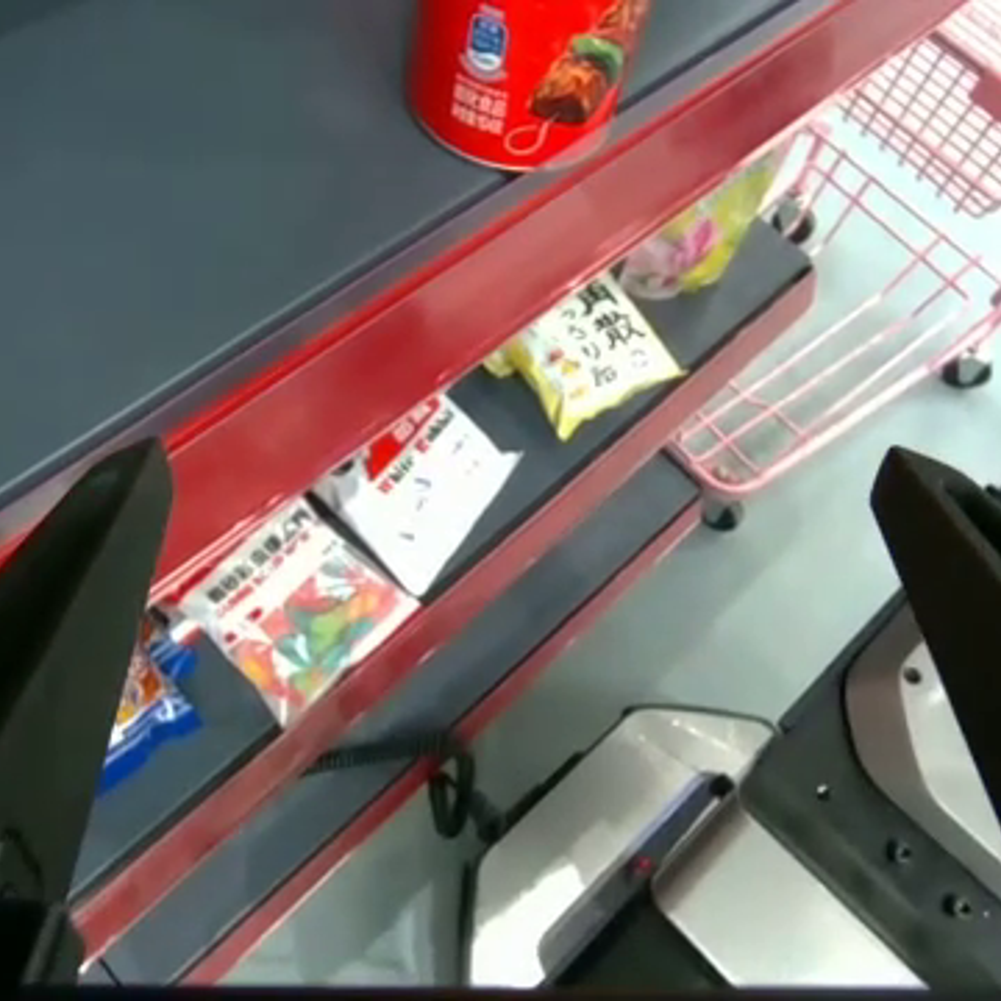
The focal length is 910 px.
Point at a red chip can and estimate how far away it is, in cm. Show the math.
Position in the image: (521, 59)
Opposite edges: (410, 84), (618, 84)
Apparent size = 618 − 410 = 208 px
Real size ≈ 6.1 cm
Distance from the camera = focal length × real size / apparent size = 910 × 6.1 / 208 = 26.7 cm
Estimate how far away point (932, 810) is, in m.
0.34
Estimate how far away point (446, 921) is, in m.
1.01
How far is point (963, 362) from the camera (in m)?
1.42
